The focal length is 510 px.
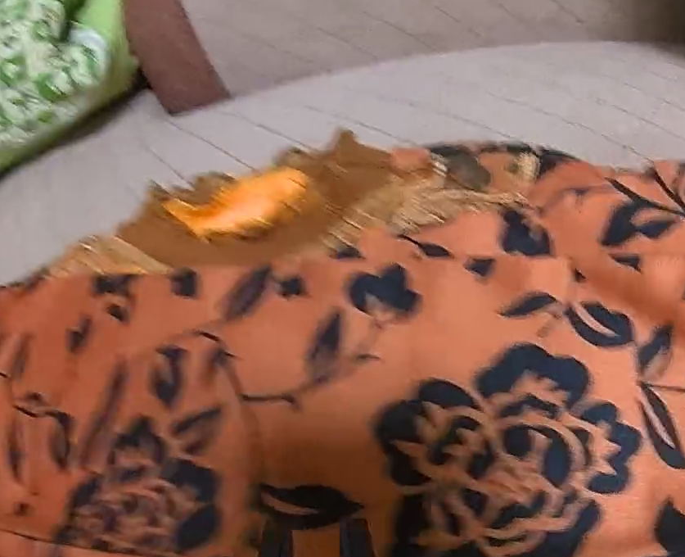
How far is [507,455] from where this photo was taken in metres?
0.121

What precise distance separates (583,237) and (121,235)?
21.1 centimetres

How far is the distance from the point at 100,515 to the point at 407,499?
0.101m

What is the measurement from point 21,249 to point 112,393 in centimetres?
22.4

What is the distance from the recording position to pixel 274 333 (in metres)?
0.165

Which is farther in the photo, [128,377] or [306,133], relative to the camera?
[306,133]

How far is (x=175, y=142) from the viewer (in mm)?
354

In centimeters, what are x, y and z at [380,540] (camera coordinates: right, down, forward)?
(1.1, 6.7, 11.7)

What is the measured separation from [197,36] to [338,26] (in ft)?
0.412

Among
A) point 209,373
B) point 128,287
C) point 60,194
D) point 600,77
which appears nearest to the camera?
point 209,373

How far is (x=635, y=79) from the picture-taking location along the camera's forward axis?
0.261 meters

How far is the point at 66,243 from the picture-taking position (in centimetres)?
29.5

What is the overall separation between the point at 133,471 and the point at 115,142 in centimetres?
33.6

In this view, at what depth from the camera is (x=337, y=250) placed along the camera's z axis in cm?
18.9

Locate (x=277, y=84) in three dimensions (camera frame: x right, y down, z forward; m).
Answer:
(-0.052, -0.171, 0.410)

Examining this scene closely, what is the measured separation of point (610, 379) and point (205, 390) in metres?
0.127

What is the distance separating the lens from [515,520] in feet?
0.359

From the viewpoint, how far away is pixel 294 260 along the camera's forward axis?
186 mm

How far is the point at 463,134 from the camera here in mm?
250

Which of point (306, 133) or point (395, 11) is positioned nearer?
point (306, 133)

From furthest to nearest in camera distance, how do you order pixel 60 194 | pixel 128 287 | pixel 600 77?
pixel 60 194 → pixel 600 77 → pixel 128 287

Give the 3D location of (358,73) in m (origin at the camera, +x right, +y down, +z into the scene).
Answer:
(0.014, -0.154, 0.351)

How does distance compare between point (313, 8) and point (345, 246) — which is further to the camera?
point (313, 8)
